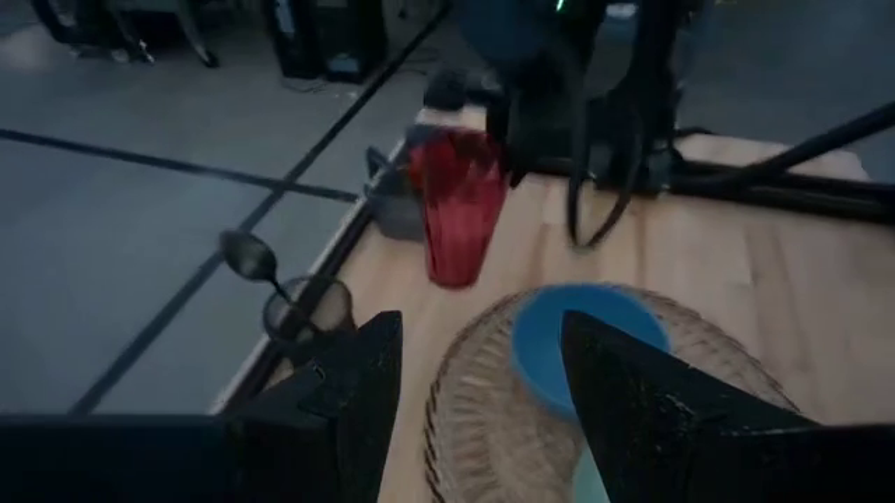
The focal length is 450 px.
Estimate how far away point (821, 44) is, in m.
2.988
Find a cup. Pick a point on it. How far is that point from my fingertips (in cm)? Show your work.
Where the fingertips would meet: at (492, 335), depth ≈ 11.0 cm
Cup: at (460, 208), depth ≈ 43.8 cm
Ahead = object depth - fingertip depth = 43.8 - 11.0 = 32.8 cm
Right of the fingertips ≈ 0.0 cm
Down from the fingertips ≈ -6.4 cm
Straight-line distance = sqrt(ahead^2 + right^2 + down^2) = sqrt(32.8^2 + 0.0^2 + (-6.4)^2) = 33.4 cm
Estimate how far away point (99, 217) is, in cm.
215.9
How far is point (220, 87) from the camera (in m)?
3.087
